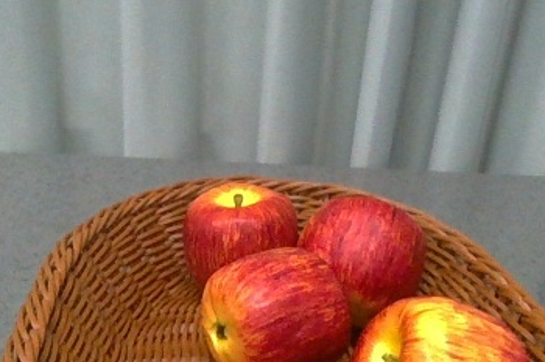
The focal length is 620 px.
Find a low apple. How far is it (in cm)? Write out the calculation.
Position in the image: (237, 219)
Edge pixels: (184, 246), (291, 200)
Span in pixels = sqrt((291 - 184)^2 + (246 - 200)^2) = 116 px
Real span: about 6.7 cm
Depth = focal length * real span / span in pixels = 620 * 6.7 / 116 = 35.8 cm
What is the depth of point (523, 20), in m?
0.603
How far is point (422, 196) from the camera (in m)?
0.587
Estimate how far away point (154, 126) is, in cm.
63.5
